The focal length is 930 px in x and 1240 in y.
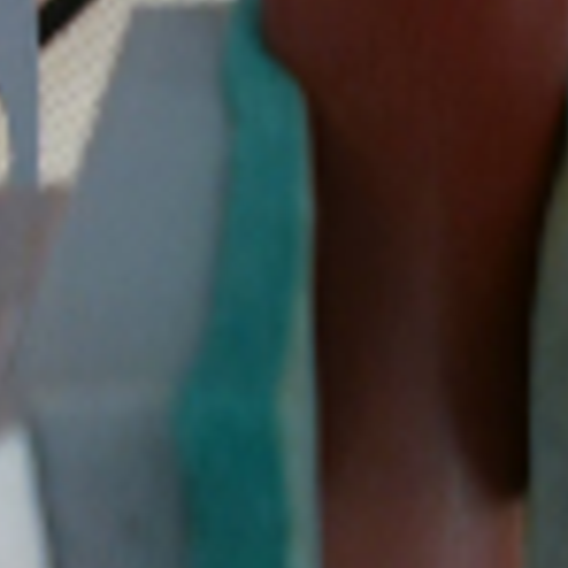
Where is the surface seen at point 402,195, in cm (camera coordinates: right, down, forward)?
(0.9, -0.5, 6.9)

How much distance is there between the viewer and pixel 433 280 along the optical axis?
0.071 metres

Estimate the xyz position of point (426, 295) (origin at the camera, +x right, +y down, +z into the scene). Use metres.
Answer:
(0.011, 0.001, 0.071)

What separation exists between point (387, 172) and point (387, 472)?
0.063 feet

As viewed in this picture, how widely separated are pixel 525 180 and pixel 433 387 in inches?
0.55

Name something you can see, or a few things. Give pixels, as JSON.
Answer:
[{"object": "reddish-brown handle", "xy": [418, 88]}]

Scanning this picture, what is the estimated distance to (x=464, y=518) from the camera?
7.8 cm

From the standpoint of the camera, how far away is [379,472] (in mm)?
76

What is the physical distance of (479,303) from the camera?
0.072 m

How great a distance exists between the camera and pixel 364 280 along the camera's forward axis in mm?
71

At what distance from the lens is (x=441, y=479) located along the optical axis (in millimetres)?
76

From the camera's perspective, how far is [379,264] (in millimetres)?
70

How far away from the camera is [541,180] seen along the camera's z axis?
71mm
